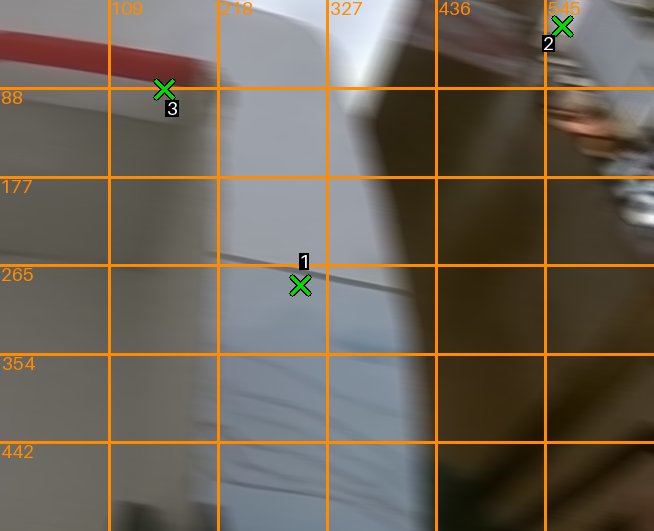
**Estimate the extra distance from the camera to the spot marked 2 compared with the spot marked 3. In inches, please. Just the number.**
98.4

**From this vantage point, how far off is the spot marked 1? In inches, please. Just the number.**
13.1

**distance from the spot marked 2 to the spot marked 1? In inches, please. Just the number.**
109.8

